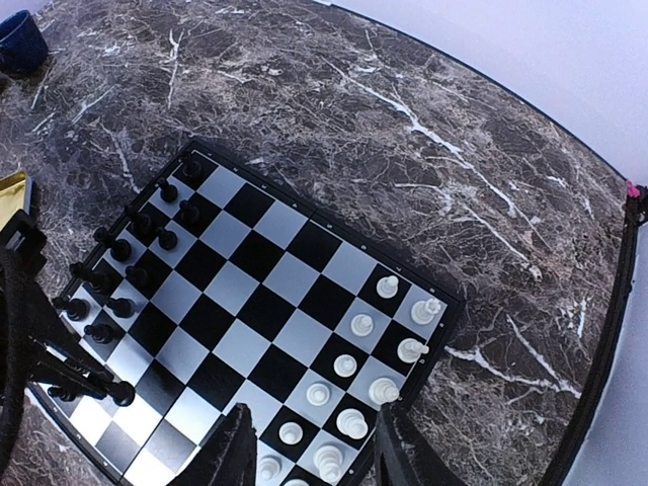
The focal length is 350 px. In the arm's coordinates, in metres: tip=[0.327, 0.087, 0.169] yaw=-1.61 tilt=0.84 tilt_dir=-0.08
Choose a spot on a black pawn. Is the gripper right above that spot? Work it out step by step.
Black pawn: at (119, 247)
Spot straight below the gripper: (307, 398)
Error right in the picture ≈ -0.153 m
Error up in the picture ≈ 0.107 m
Picture right, in the arm's axes = (cos(yaw), sin(yaw)) = (cos(-1.61), sin(-1.61)) = (-0.039, -0.999)
Picture up, in the arm's axes = (-sin(yaw), cos(yaw)) = (0.999, -0.039)
Move = error right × picture right + error up × picture up = -0.153 × (-0.039, -0.999) + 0.107 × (0.999, -0.039) = (0.113, 0.149) m
New position = tip + move = (0.327, 0.087) + (0.113, 0.149) = (0.440, 0.236) m
Distance to move = √(0.113² + 0.149²) = 0.187 m
Lined up (within 0.02 m)? 0.187 ≥ 0.02, so no
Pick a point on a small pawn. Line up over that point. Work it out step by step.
Small pawn: at (388, 284)
Spot straight below the gripper: (307, 398)
Error right in the picture ≈ 0.059 m
Error up in the picture ≈ 0.080 m
Picture right, in the arm's axes = (cos(yaw), sin(yaw)) = (cos(-1.61), sin(-1.61)) = (-0.039, -0.999)
Picture up, in the arm's axes = (-sin(yaw), cos(yaw)) = (0.999, -0.039)
Move = error right × picture right + error up × picture up = 0.059 × (-0.039, -0.999) + 0.080 × (0.999, -0.039) = (0.078, -0.062) m
New position = tip + move = (0.327, 0.087) + (0.078, -0.062) = (0.405, 0.025) m
Distance to move = √(0.078² + (-0.062)²) = 0.100 m
Lined up before moving (within 0.02 m)? 0.100 ≥ 0.02, so no
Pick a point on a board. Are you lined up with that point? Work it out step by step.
Board: at (246, 309)
Spot straight below the gripper: (307, 398)
Error right in the picture ≈ -0.045 m
Error up in the picture ≈ 0.063 m
Picture right, in the arm's axes = (cos(yaw), sin(yaw)) = (cos(-1.61), sin(-1.61)) = (-0.039, -0.999)
Picture up, in the arm's axes = (-sin(yaw), cos(yaw)) = (0.999, -0.039)
Move = error right × picture right + error up × picture up = -0.045 × (-0.039, -0.999) + 0.063 × (0.999, -0.039) = (0.065, 0.042) m
New position = tip + move = (0.327, 0.087) + (0.065, 0.042) = (0.392, 0.129) m
Distance to move = √(0.065² + 0.042²) = 0.077 m
Lined up (within 0.02 m)? 0.077 ≥ 0.02, so no
